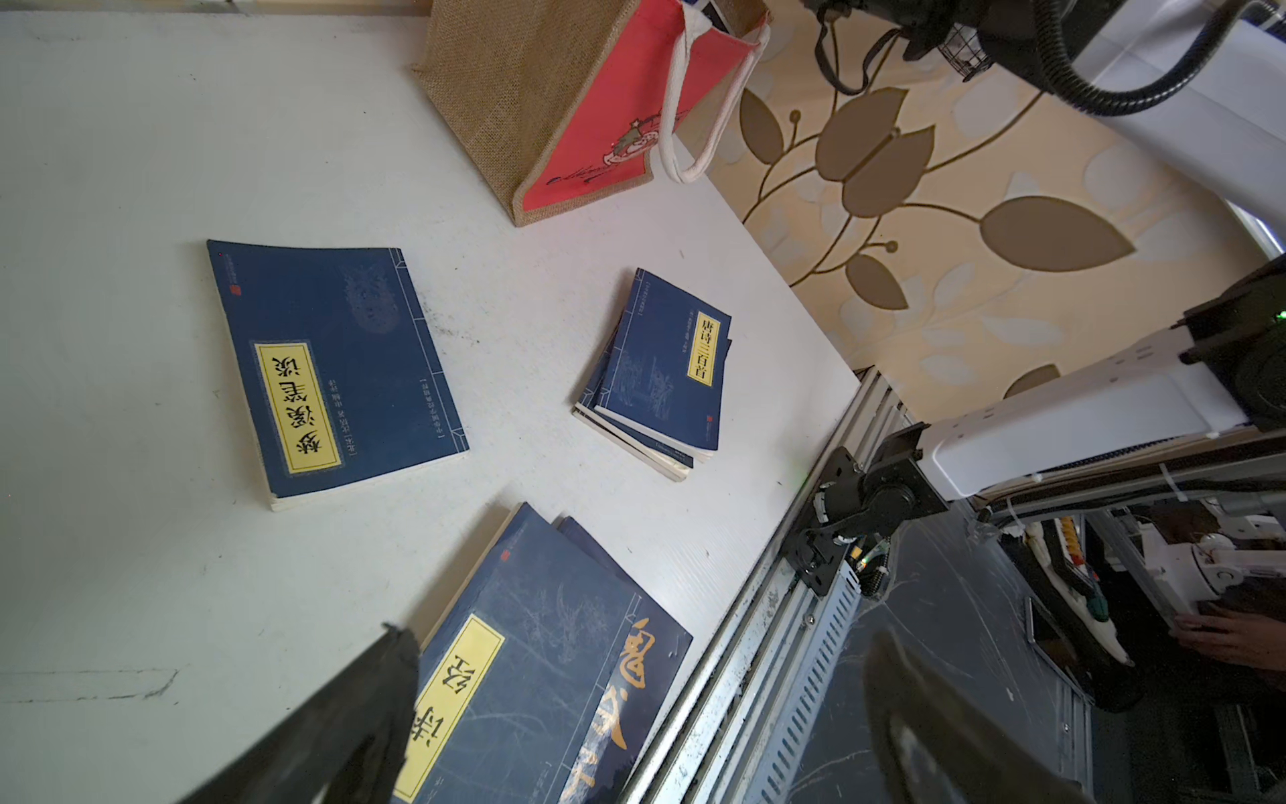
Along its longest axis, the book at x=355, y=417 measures 7.2 inches.
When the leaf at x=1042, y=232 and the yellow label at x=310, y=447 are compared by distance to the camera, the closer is the yellow label.
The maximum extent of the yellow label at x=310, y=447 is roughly 3.6 inches.
